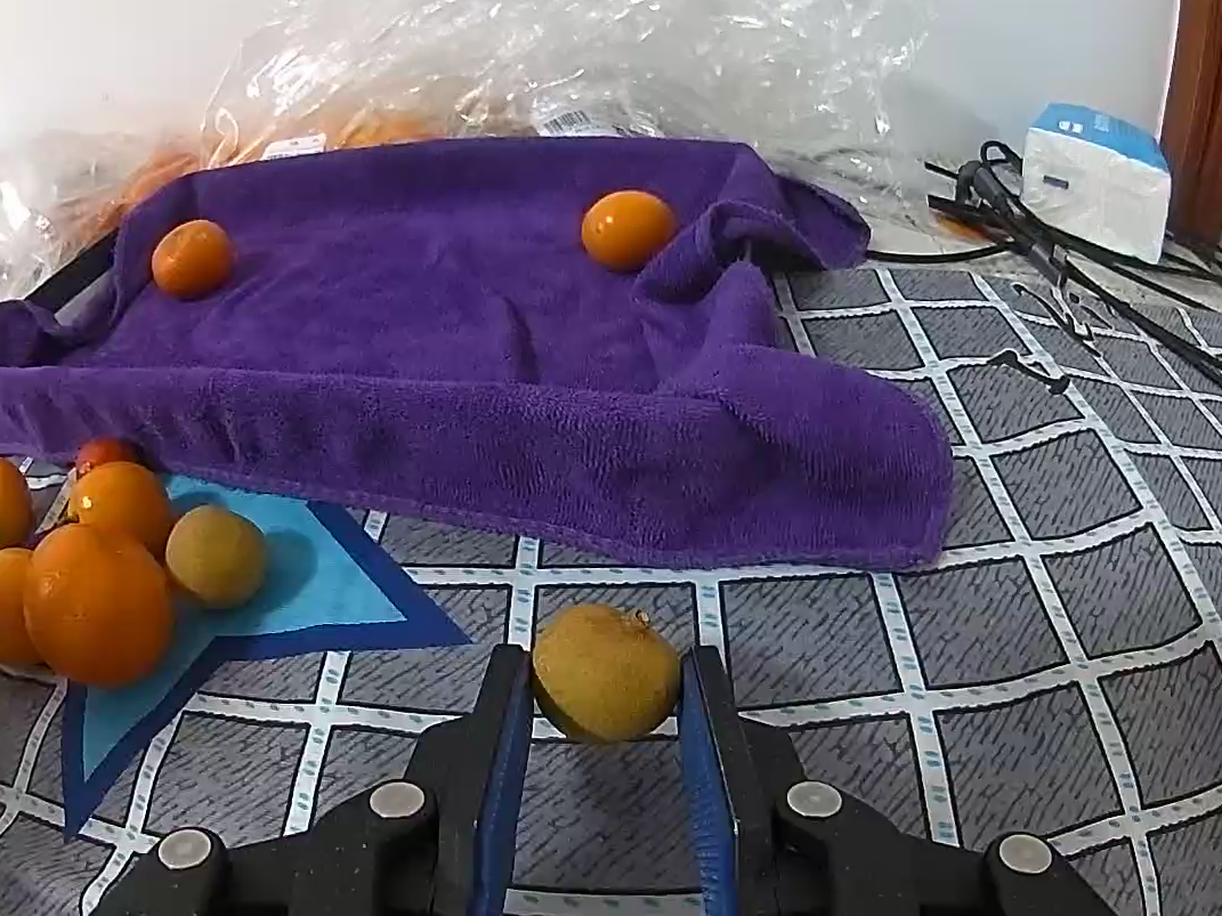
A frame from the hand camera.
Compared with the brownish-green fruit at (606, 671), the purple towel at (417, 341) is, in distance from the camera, farther.
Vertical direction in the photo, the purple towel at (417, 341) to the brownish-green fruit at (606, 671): down.
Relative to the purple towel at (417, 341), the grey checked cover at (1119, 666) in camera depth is closer.
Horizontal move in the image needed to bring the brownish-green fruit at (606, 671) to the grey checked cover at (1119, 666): right.
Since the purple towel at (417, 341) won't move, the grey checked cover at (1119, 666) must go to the left in the image to meet it.
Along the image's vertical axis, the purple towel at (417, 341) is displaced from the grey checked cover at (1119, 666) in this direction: up.
